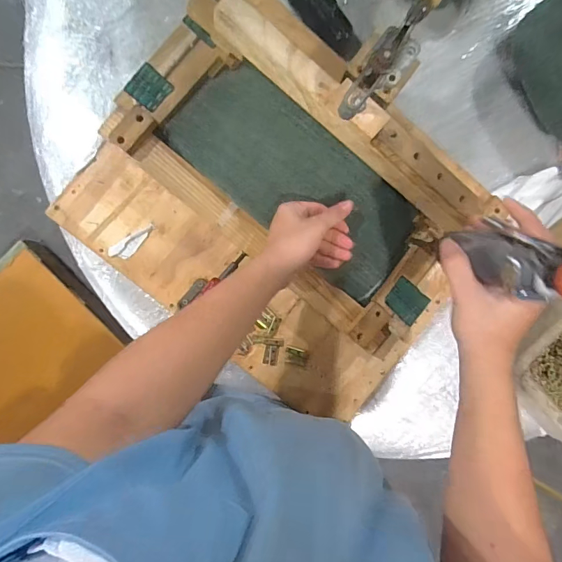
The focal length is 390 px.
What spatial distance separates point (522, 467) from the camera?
0.347m

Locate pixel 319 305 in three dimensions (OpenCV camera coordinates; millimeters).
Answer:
(55, 35, 557)

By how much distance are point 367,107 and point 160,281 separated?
365mm

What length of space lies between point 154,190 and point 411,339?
1.467 ft

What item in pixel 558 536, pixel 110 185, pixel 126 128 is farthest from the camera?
pixel 558 536

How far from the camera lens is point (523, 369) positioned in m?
0.549

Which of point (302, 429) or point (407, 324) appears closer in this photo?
point (302, 429)

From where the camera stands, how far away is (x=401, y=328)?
55.1 centimetres

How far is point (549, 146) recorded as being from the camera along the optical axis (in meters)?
0.611

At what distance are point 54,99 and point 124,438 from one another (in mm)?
532

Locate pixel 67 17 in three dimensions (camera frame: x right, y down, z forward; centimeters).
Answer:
(-30.9, -38.2, 57.2)

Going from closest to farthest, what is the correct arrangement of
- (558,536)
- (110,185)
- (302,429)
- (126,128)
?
(302,429), (126,128), (110,185), (558,536)

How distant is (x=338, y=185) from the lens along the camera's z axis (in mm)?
536

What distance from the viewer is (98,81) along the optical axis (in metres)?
0.582

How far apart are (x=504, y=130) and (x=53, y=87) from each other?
2.227ft

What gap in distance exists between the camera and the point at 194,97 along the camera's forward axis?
0.530m

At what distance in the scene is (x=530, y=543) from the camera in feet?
1.048

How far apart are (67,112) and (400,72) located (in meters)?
0.468

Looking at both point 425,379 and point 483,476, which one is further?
point 425,379

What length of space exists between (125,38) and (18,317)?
1.041m

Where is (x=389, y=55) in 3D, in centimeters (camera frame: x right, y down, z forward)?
(10.3, -21.4, 37.5)

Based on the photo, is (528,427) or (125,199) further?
(528,427)

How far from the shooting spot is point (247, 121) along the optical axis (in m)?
0.524
